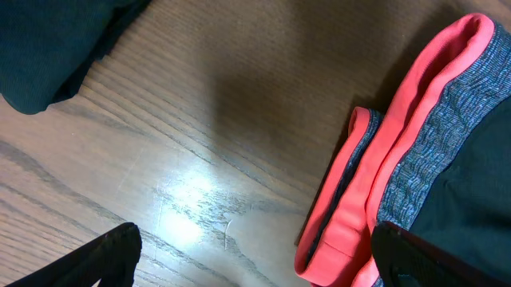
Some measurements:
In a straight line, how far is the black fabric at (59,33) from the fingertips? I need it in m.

roughly 0.152 meters

